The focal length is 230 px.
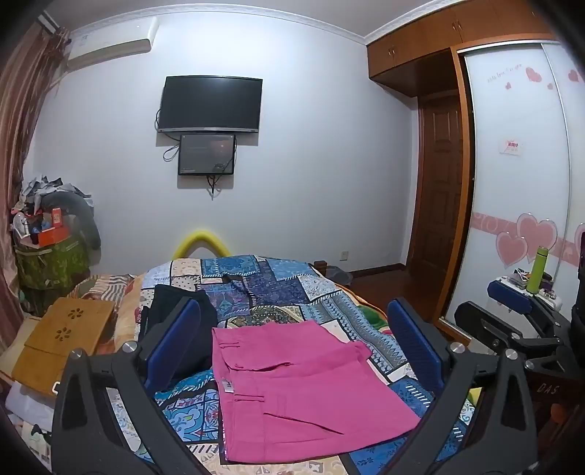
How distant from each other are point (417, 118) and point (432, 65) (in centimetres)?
87.4

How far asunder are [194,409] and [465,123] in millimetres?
1715

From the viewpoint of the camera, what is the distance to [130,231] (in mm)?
1360

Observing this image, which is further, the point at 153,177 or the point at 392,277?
the point at 392,277

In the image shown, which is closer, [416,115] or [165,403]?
[165,403]

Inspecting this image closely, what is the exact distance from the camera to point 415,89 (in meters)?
1.737

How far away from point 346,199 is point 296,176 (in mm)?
522

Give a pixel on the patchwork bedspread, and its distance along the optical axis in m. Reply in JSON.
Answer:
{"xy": [263, 292], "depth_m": 0.828}

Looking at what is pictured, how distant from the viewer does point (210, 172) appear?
1.428 meters

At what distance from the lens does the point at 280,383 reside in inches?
13.71

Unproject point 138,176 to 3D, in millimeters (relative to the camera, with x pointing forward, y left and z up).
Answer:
(1300, 1121, 423)

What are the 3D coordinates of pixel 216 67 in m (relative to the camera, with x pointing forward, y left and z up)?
(1.284, 0.590, 1.276)

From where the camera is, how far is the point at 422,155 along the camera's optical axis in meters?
2.043

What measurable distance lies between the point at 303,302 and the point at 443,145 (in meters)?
2.105

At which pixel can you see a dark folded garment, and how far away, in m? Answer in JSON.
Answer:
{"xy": [173, 297], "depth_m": 0.591}

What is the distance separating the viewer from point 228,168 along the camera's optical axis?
1468 millimetres

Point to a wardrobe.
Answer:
[519,183]

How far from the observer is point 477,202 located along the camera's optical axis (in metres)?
1.035

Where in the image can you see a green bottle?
(538, 270)

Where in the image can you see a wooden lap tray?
[62,336]

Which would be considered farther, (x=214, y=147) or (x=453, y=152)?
(x=453, y=152)

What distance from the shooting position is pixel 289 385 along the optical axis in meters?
0.350
